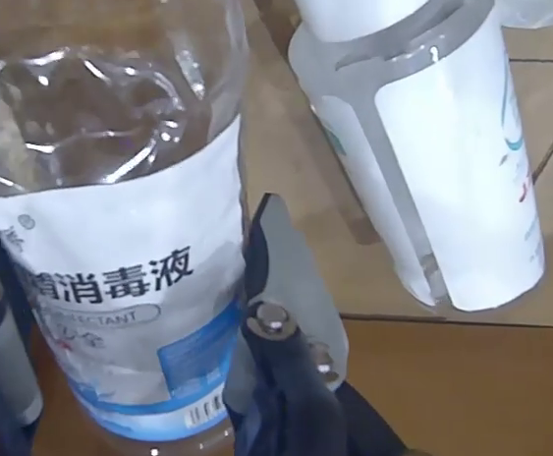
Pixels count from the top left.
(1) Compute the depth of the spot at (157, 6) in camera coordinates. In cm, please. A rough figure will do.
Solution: Measured from the camera, the spot at (157, 6) is 7 cm away.
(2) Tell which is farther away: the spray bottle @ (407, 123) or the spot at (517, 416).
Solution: Looking at the spray bottle @ (407, 123) and the spot at (517, 416), the one further back is the spot at (517, 416).
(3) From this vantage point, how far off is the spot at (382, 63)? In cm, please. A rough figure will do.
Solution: From the lens, the spot at (382, 63) is about 11 cm away.
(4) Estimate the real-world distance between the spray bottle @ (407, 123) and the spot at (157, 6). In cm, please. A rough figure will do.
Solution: The real-world distance between the spray bottle @ (407, 123) and the spot at (157, 6) is approximately 6 cm.
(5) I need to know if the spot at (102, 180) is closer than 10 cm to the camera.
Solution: Yes
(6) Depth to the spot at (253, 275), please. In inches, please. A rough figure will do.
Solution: Along the camera's viewing axis, the spot at (253, 275) is 5 in out.
